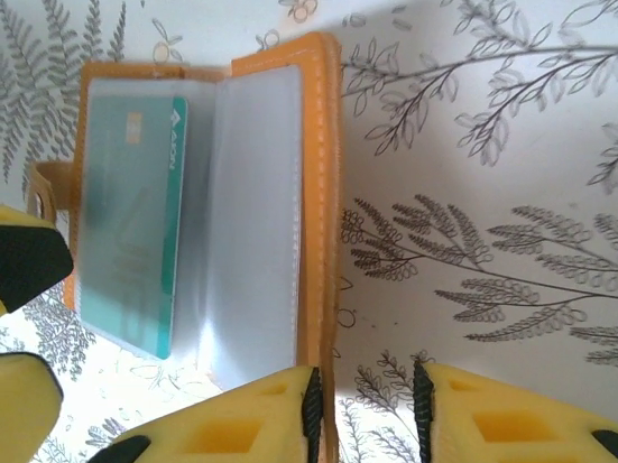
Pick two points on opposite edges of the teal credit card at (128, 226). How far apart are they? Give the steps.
Actual size: about 8.7 cm
Edge pixels: (120, 344), (138, 96)
Apparent size = sqrt((138 - 120)^2 + (344 - 96)^2) = 249 px
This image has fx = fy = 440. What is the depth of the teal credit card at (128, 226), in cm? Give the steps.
Depth = focal length * actual size / apparent size = 440 * 8.7 / 249 = 15.4 cm
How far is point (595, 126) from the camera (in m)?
0.10
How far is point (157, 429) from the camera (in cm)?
6.6
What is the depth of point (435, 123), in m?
0.12
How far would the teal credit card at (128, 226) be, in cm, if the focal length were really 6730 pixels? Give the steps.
Depth = focal length * actual size / apparent size = 6730 * 8.7 / 249 = 235.1 cm
